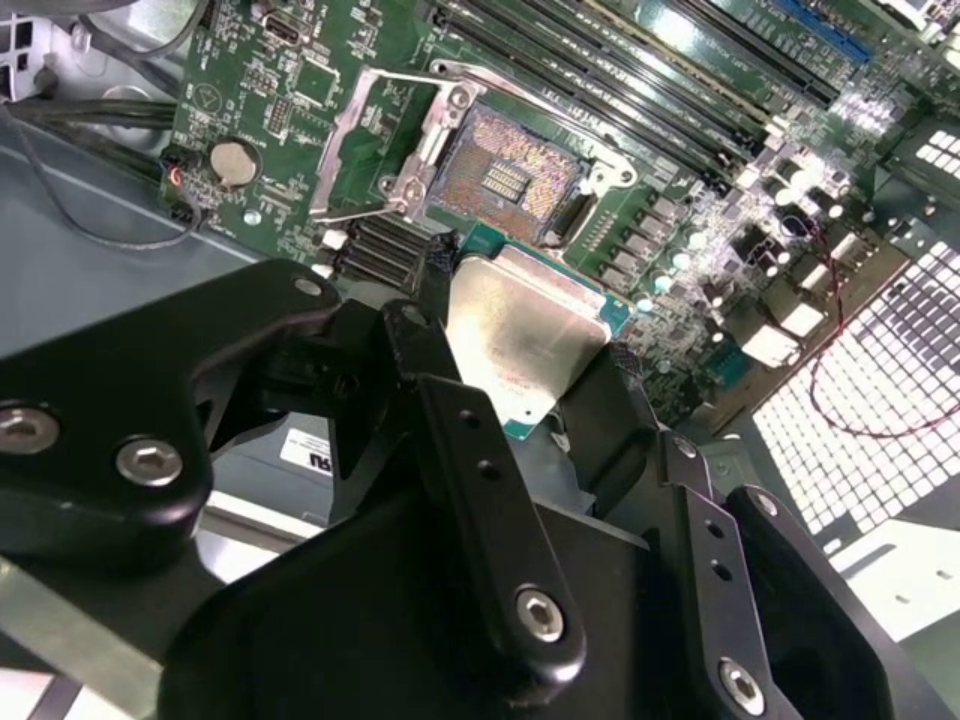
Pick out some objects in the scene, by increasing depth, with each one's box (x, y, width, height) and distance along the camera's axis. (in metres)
black RAM slot: [447, 18, 279, 158], 0.235 m
black RAM slot: [668, 0, 172, 108], 0.236 m
black cable: [80, 0, 128, 60], 0.241 m
black cable: [0, 99, 202, 153], 0.251 m
green motherboard: [164, 0, 796, 422], 0.262 m
metal CPU socket: [428, 105, 157, 139], 0.268 m
black cable: [8, 99, 169, 18], 0.269 m
black cable: [28, 118, 136, 68], 0.289 m

